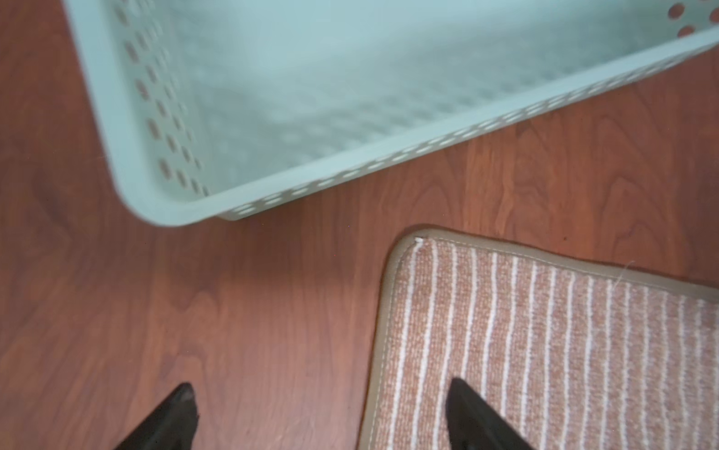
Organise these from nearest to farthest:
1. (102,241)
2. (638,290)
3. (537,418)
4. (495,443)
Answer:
(495,443)
(102,241)
(537,418)
(638,290)

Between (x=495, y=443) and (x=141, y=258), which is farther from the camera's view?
(x=141, y=258)

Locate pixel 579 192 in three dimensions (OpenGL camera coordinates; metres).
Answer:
(0.142, 0.021, -0.219)

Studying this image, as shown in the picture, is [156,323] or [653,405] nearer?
[156,323]

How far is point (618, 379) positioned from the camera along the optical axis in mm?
215

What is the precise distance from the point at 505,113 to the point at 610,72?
50 millimetres

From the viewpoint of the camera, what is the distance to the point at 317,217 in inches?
7.21

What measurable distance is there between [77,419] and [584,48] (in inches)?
14.75

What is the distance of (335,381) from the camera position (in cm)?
18.0

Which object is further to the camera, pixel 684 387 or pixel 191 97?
pixel 684 387

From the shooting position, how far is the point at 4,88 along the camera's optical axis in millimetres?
152

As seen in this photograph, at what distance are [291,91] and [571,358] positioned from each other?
232 millimetres

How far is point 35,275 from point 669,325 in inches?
15.16

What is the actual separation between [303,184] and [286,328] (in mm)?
103

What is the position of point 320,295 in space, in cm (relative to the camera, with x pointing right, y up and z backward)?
(-2.4, -3.9, -18.1)

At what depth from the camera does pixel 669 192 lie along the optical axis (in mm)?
232

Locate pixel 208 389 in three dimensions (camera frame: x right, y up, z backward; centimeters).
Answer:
(-8.4, -8.6, -16.5)

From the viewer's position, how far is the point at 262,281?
0.174 meters

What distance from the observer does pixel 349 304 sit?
0.604 ft

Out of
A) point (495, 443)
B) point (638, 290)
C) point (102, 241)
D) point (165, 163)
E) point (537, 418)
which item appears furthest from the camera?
point (638, 290)

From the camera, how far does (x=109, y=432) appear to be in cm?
15.3

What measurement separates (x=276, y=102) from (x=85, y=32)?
9.7 cm

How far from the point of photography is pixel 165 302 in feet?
0.535
